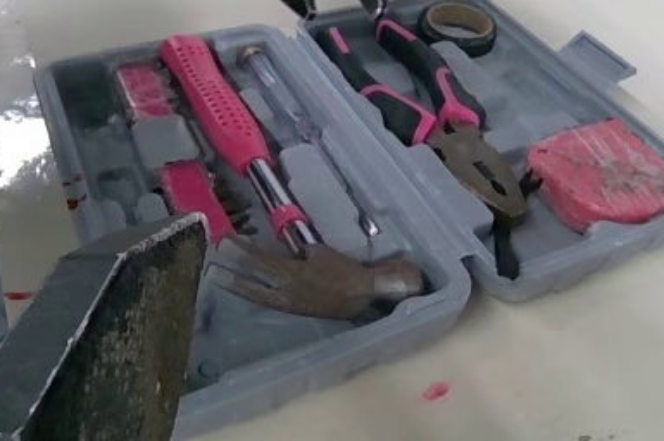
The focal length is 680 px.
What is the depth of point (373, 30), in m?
0.360
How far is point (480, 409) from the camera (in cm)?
21.8
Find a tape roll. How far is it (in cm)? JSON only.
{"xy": [457, 23], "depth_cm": 37.1}
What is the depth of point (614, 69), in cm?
33.2
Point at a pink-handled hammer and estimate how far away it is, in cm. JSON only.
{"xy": [231, 138], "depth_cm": 28.2}
